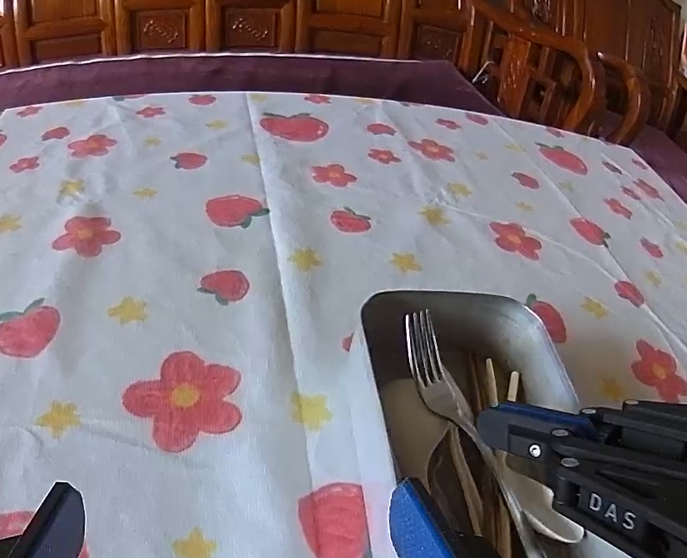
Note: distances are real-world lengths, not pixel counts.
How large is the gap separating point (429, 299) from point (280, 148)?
0.291 metres

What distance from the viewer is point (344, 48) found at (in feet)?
4.049

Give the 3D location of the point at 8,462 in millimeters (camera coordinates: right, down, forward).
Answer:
(-181, 98, 222)

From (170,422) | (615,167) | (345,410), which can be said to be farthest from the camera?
(615,167)

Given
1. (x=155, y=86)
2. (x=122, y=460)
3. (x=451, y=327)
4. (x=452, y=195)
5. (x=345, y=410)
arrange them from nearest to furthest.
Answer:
1. (x=122, y=460)
2. (x=345, y=410)
3. (x=451, y=327)
4. (x=452, y=195)
5. (x=155, y=86)

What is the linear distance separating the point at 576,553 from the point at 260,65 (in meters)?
1.097

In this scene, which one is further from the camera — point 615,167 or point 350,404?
point 615,167

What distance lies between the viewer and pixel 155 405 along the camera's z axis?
10.74 inches

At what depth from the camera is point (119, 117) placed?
55.5cm

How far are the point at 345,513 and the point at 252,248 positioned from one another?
8.70 inches

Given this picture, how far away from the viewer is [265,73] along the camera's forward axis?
1.032 m

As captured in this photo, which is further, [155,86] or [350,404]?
[155,86]

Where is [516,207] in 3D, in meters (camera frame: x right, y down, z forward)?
(0.187, -0.080, 0.528)

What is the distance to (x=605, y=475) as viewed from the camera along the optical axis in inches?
5.92

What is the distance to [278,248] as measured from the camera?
0.399 m

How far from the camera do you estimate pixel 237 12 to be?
1136 millimetres

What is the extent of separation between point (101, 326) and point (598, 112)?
91.0cm

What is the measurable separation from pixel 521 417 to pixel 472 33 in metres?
1.283

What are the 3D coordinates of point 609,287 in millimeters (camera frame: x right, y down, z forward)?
(263, -1, 455)

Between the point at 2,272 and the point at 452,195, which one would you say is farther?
the point at 452,195

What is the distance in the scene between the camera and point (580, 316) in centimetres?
40.9

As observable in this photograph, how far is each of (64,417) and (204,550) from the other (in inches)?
4.53

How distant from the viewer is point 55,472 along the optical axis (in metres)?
0.226
